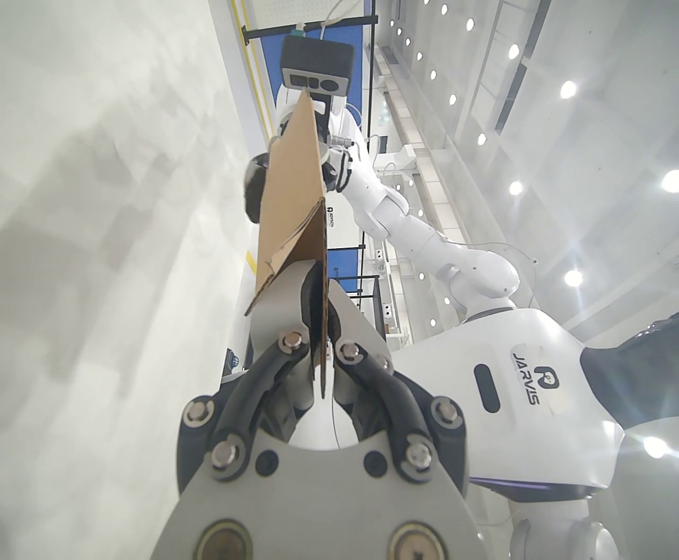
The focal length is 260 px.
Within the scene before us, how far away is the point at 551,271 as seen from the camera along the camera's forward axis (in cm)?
356.2

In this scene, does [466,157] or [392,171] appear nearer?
[466,157]

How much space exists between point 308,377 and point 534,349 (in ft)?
1.390

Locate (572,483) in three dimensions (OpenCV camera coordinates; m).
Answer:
(0.325, 0.260, 0.295)

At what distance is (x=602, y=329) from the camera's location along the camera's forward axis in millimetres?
2968

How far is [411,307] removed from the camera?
539.0 cm

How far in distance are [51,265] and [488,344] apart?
1.665 feet

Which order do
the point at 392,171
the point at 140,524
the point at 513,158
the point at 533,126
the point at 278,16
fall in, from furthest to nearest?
the point at 392,171, the point at 513,158, the point at 533,126, the point at 278,16, the point at 140,524

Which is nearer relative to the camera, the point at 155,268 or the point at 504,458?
the point at 155,268

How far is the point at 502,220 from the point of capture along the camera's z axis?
14.117 ft

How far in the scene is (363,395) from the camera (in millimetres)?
78

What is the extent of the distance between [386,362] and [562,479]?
1.397 feet

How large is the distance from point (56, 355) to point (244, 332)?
1.967 meters

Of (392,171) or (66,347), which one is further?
(392,171)

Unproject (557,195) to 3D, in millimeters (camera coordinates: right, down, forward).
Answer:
(3209, -1230, 3304)

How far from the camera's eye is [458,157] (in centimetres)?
503.0

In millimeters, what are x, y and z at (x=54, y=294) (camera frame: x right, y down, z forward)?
(-171, 6, 150)

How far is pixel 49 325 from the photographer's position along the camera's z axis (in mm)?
145

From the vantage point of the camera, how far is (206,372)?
1.127ft

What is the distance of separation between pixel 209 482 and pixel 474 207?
18.863ft

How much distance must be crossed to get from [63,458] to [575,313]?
4.806 metres

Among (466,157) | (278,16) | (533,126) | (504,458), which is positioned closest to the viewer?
(504,458)

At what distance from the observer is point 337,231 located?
13.433ft
